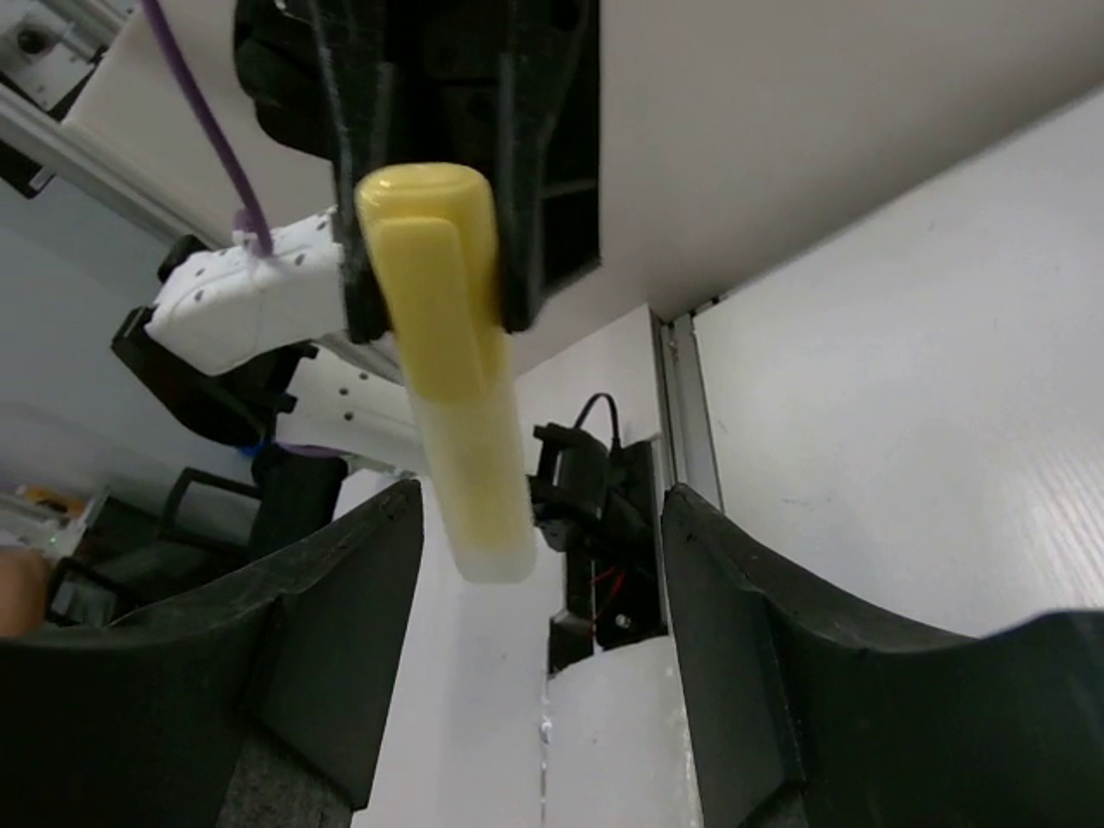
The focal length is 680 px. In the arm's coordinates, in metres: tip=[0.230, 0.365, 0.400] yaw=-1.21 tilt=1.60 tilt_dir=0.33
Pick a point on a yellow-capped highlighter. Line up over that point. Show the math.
Yellow-capped highlighter: at (426, 214)
Spot straight below the gripper: (985, 812)
Offset right in the image ≈ 0.023 m, after correcting for the viewing angle (in raw pixels, the point is left of the landing spot)
Offset up in the image ≈ 0.017 m
Image right, in the arm's axes = (cos(yaw), sin(yaw)) = (cos(-1.21), sin(-1.21)) = (0.353, -0.936)
Image up, in the arm's axes = (-sin(yaw), cos(yaw)) = (0.936, 0.353)
Move = offset right * image right + offset up * image up = 0.023 * (0.353, -0.936) + 0.017 * (0.936, 0.353) = (0.024, -0.016) m
New position = tip + move = (0.230, 0.365) + (0.024, -0.016) = (0.254, 0.349) m
Length of the move = sqrt(0.024^2 + (-0.016)^2) = 0.029 m
Lined up already (within 0.02 m)? 0.029 >= 0.02, so no
